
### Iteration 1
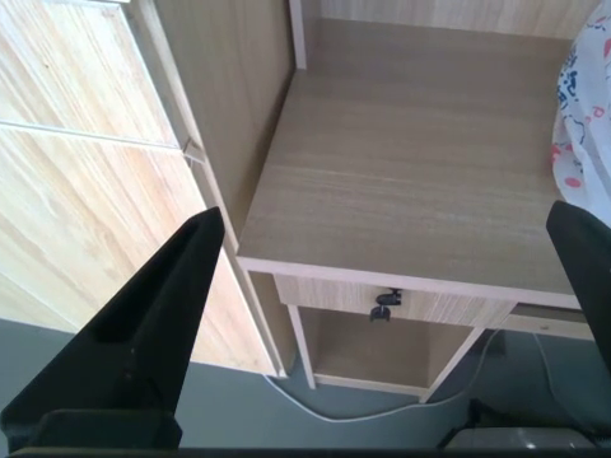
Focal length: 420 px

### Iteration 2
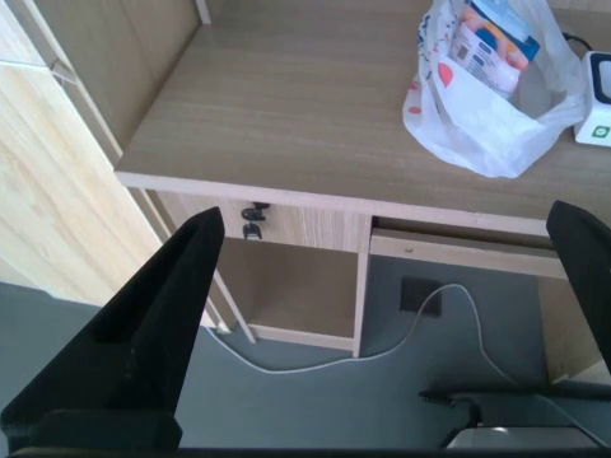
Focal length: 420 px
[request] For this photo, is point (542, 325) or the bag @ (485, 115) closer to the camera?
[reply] the bag @ (485, 115)
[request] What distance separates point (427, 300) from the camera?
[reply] roughly 1139 millimeters
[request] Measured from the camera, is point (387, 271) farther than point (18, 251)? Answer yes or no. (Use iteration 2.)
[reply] yes
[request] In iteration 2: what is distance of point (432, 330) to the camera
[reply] roughly 1097 millimeters
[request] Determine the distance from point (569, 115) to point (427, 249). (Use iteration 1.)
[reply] roughly 240 millimeters
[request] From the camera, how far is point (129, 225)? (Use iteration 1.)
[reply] roughly 518 millimeters
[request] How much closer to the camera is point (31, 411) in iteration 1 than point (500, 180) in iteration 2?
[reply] 418 millimeters
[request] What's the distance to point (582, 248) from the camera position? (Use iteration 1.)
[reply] roughly 105 millimeters
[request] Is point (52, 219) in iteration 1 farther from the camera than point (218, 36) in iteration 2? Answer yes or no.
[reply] no
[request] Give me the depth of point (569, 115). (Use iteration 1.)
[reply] roughly 468 millimeters
